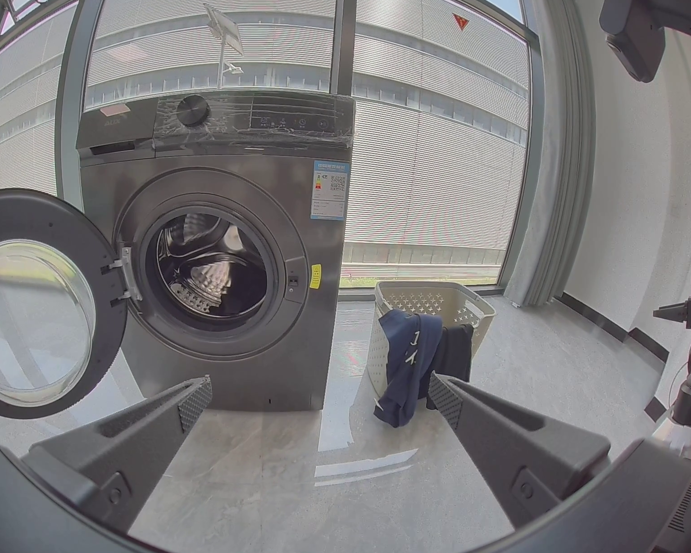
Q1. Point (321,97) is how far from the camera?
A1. about 35.0 cm

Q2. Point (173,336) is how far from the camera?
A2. about 48.1 cm

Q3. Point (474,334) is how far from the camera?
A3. about 69.7 cm

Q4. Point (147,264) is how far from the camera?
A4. about 40.3 cm

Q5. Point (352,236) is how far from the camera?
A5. about 131.3 cm

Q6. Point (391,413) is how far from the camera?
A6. about 61.6 cm

